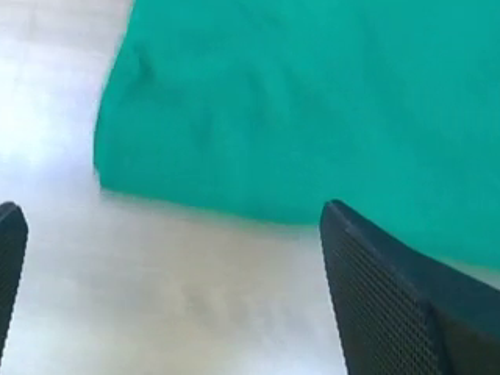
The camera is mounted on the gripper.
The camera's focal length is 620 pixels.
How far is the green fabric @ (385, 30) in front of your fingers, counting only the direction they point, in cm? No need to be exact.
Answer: approximately 15 cm
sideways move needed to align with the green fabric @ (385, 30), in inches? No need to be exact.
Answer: 4 in right
